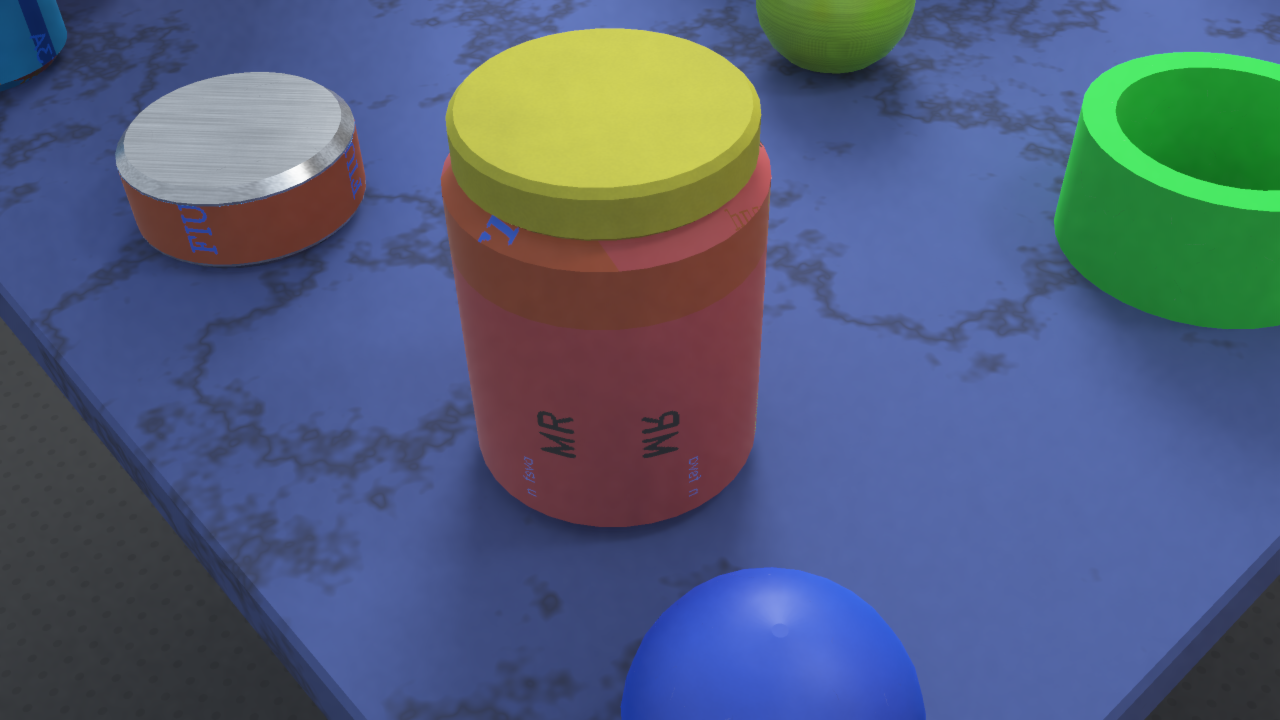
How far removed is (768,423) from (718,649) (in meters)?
0.144

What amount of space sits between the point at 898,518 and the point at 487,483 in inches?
4.75

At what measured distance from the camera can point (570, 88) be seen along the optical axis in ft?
1.049

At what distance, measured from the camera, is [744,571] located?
0.927ft

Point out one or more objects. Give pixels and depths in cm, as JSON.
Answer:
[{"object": "jar", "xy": [610, 270], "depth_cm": 29.8}]

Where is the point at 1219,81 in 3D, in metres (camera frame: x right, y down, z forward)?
(0.208, -0.100, 0.459)

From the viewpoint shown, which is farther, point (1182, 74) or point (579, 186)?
point (1182, 74)

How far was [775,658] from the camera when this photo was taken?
0.256 meters

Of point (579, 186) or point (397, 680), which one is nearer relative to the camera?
point (579, 186)

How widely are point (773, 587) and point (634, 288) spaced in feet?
0.255

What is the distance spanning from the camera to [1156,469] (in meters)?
0.380

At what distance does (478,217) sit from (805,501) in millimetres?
132

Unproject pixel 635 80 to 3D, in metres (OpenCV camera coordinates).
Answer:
(-0.001, -0.070, 0.322)

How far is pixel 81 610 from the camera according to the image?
117.5 centimetres

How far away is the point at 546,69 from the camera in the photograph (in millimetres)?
327

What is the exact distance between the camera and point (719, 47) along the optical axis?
569mm

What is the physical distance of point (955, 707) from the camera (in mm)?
322

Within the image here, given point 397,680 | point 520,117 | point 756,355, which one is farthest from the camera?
point 756,355
